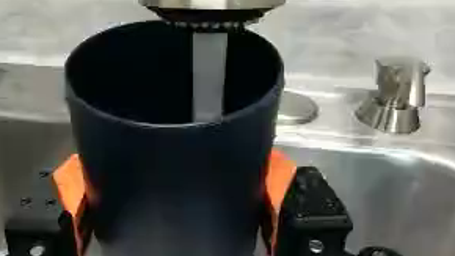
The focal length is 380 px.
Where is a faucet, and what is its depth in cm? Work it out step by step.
Position in the image: (389, 110)
Edge pixels: (385, 130), (400, 56)
Span in the image = sqrt((400 - 385)**2 + (130 - 56)**2) = 76 px
True span ~ 6.6 cm
Depth = focal length * true span / span in the image = 380 * 6.6 / 76 = 33.0 cm
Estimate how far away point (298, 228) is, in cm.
11.8
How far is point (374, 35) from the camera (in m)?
0.40
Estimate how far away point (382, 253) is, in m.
0.12
